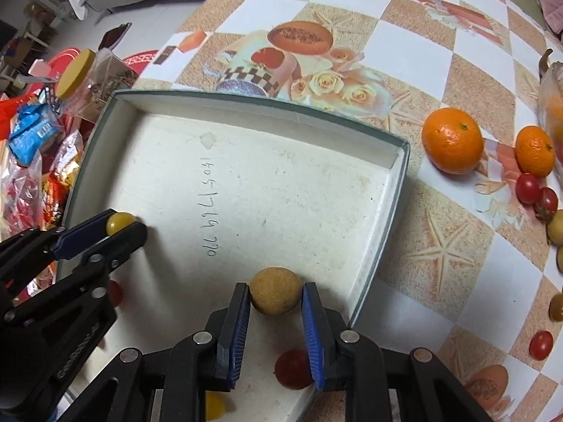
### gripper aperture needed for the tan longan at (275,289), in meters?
about 0.025 meters

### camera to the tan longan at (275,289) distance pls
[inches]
about 4.4 inches

